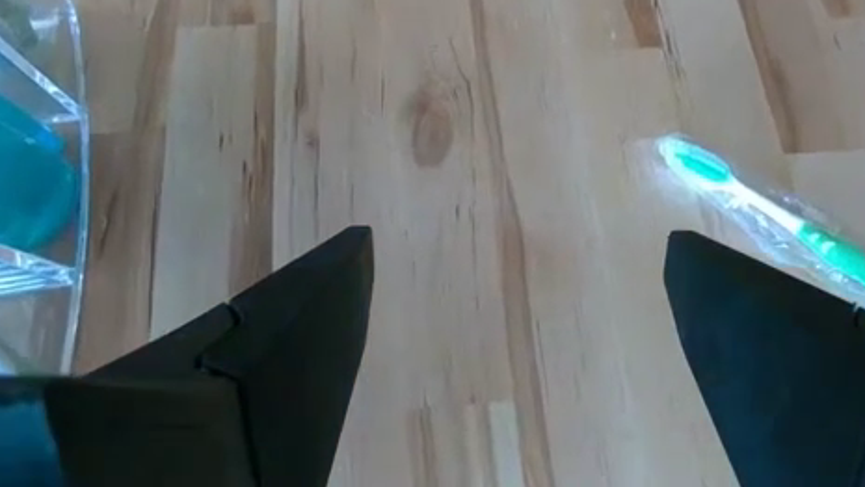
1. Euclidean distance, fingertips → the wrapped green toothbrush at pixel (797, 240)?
Around 19.3 centimeters
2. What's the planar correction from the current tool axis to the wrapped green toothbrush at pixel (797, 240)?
12.9 centimeters right / 6.2 centimeters down
